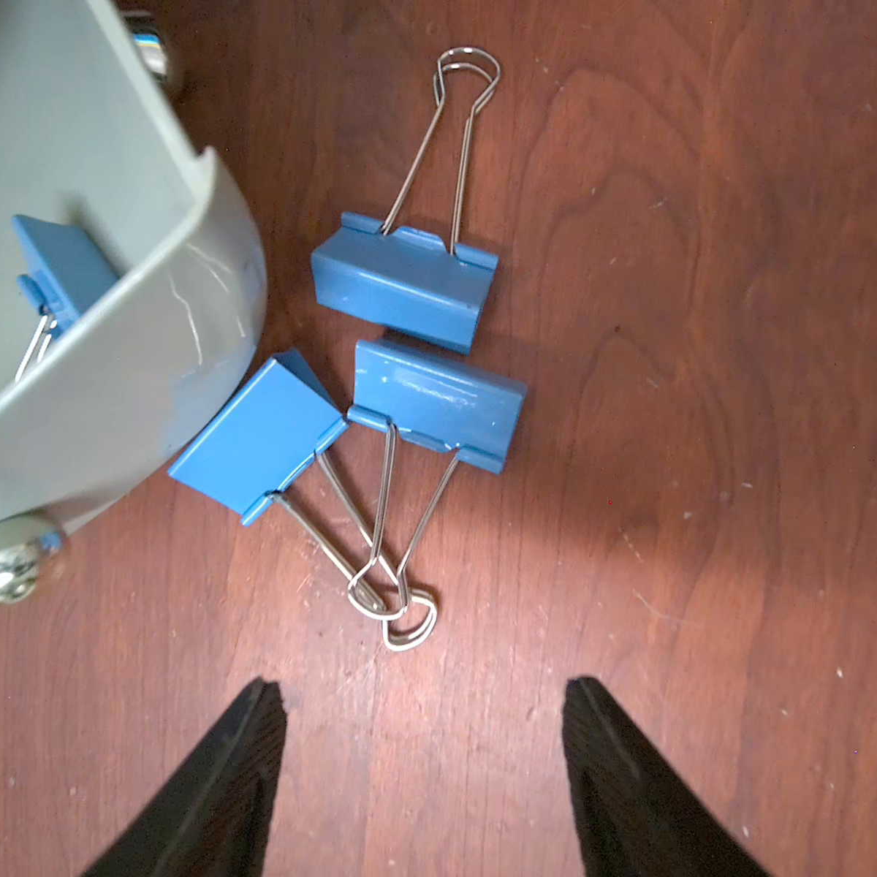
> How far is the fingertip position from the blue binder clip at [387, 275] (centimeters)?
Distance is 10.4 centimeters.
